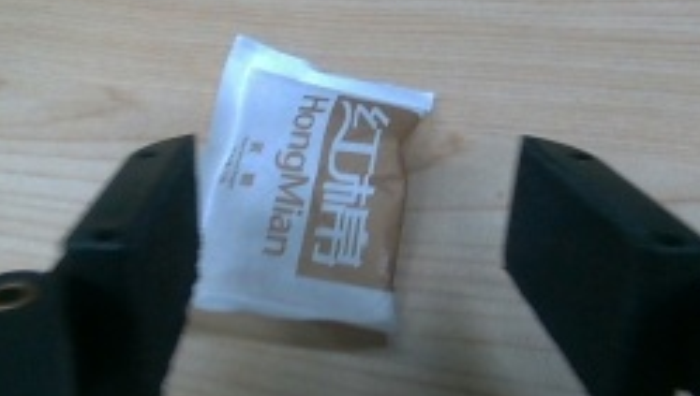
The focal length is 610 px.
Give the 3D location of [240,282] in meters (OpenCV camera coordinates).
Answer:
(-0.022, 0.016, 0.118)

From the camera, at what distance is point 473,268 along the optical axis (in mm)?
129

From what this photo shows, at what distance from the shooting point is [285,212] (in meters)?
0.123

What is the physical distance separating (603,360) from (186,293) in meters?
0.057

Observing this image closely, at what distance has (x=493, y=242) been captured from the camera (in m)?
0.131

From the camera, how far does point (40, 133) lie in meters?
0.141

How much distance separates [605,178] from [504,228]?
48 mm

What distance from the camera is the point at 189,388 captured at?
116mm

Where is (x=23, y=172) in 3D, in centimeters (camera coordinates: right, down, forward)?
(-7.7, -0.6, 13.6)

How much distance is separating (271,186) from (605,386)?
0.232 feet

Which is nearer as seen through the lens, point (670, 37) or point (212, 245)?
point (212, 245)

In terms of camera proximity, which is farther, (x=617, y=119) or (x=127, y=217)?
(x=617, y=119)

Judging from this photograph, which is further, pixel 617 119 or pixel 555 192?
pixel 617 119

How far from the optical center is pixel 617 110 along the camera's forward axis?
0.483 feet

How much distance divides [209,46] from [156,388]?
10.1 cm

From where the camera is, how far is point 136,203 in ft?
0.244

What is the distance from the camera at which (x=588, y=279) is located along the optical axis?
8.2 centimetres

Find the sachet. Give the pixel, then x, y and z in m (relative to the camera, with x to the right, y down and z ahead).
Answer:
[310, 192], at (-0.008, -0.001, 0.124)
